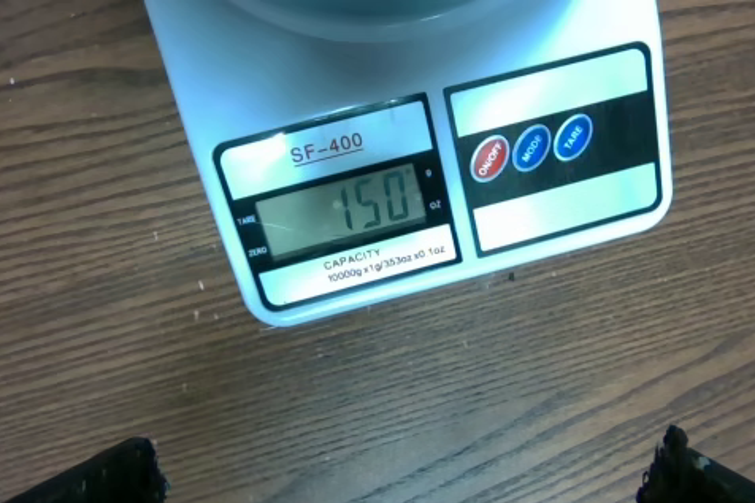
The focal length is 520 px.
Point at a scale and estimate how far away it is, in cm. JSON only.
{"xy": [429, 135], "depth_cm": 16.2}
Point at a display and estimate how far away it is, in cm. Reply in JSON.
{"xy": [357, 207], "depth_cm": 16.6}
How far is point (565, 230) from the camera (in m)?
0.177
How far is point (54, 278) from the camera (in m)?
0.177
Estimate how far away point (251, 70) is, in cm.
15.1
